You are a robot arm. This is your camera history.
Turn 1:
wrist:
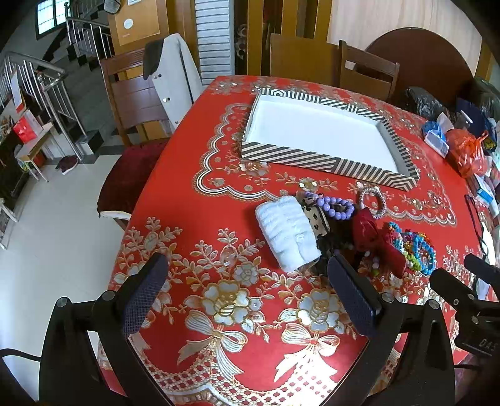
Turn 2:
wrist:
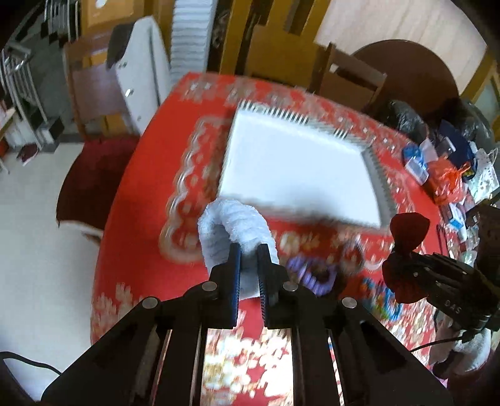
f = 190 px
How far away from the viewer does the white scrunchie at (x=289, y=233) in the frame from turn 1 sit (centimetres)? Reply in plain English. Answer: The z-distance from the camera to the white scrunchie at (x=289, y=233) in the frame from turn 1 is 18.5 centimetres.
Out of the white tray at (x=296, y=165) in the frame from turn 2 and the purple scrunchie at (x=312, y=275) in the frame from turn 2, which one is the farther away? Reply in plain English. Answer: Of the white tray at (x=296, y=165) in the frame from turn 2 and the purple scrunchie at (x=312, y=275) in the frame from turn 2, the one sitting further away is the white tray.
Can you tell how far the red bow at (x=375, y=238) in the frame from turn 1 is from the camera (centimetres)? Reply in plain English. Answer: The distance from the camera to the red bow at (x=375, y=238) in the frame from turn 1 is 18.8 centimetres.
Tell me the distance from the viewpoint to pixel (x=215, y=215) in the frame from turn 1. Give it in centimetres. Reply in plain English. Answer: By my estimate, pixel (x=215, y=215) in the frame from turn 1 is 24.4 centimetres from the camera.
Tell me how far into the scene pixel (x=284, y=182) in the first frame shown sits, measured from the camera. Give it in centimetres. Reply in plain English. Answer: Seen from the camera, pixel (x=284, y=182) in the first frame shown lies at a depth of 27.6 centimetres.
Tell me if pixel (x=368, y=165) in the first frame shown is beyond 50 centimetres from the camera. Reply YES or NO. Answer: NO
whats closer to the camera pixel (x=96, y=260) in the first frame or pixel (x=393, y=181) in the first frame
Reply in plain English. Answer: Measured from the camera, the closer of pixel (x=96, y=260) in the first frame and pixel (x=393, y=181) in the first frame is pixel (x=393, y=181) in the first frame.
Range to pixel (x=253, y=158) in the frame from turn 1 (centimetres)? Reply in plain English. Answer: The range from the camera to pixel (x=253, y=158) in the frame from turn 1 is 29.6 centimetres.
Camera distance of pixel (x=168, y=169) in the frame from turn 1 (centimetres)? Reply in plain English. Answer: Looking through the camera, pixel (x=168, y=169) in the frame from turn 1 is about 29.0 centimetres away.
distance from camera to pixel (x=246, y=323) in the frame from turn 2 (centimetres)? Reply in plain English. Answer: The distance from the camera to pixel (x=246, y=323) in the frame from turn 2 is 19.3 centimetres.
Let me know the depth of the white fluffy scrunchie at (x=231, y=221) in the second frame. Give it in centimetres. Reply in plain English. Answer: The white fluffy scrunchie at (x=231, y=221) in the second frame sits 12.0 centimetres from the camera.
